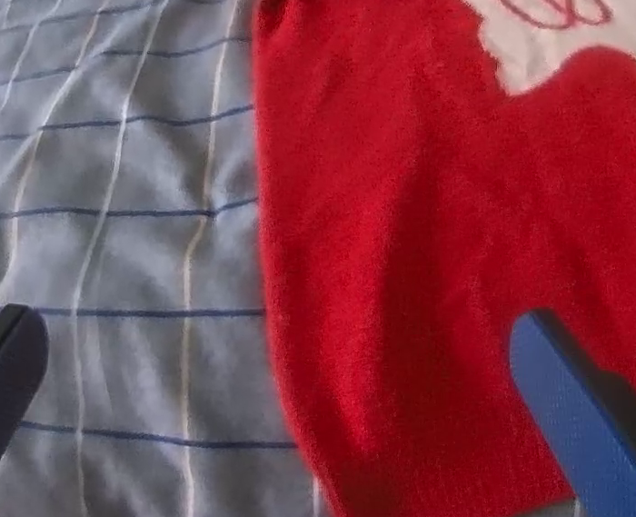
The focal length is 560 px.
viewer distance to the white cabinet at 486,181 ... not in frame
